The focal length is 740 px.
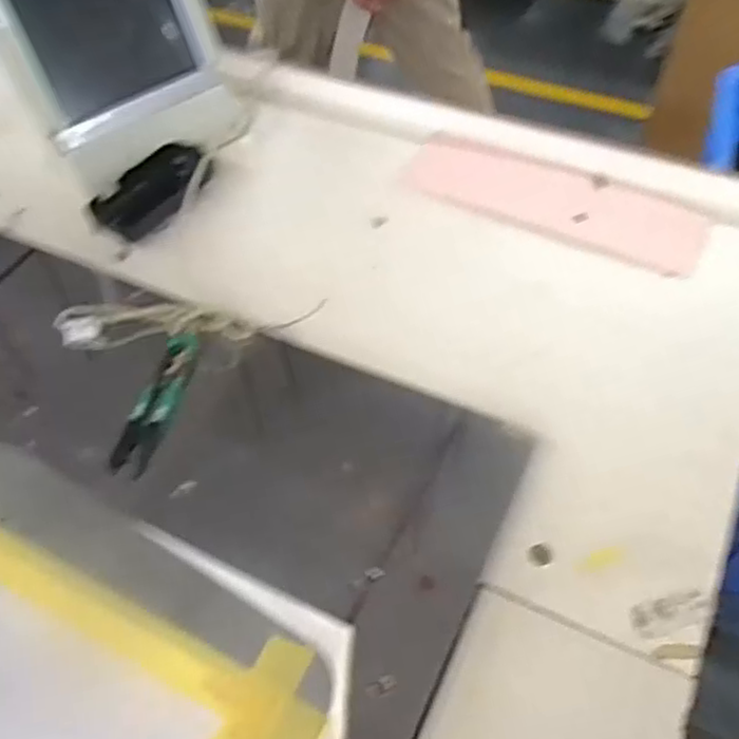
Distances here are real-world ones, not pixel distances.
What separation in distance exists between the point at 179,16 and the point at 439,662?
1.701ft

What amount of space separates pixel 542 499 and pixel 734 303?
8.40 inches

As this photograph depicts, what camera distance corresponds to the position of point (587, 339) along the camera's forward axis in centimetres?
51.5

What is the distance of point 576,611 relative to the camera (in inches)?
15.40

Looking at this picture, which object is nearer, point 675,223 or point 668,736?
point 668,736

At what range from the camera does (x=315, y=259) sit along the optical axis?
552 millimetres

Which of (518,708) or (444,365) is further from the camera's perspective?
(444,365)

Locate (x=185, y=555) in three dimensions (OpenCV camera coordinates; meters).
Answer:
(-0.098, 0.099, 0.396)

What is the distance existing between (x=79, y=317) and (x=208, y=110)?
231 millimetres

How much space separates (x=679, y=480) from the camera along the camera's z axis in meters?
0.44

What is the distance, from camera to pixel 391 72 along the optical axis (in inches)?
55.89

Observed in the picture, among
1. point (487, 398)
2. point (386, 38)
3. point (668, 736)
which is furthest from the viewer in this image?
point (386, 38)

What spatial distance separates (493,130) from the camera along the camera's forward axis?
639 mm

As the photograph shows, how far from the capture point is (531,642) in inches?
14.97

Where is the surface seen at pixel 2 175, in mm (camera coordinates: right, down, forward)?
(-291, -154, 588)

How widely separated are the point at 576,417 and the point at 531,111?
6.019ft

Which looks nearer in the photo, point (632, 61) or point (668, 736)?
point (668, 736)

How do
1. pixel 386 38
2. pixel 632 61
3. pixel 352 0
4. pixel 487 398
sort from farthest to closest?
pixel 632 61 > pixel 386 38 > pixel 352 0 > pixel 487 398

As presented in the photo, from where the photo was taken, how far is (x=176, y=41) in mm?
599

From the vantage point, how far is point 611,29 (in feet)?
7.88

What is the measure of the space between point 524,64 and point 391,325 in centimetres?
238.3

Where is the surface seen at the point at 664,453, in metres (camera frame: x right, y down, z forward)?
(0.180, 0.051, 0.452)

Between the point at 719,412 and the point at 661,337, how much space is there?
0.222 feet
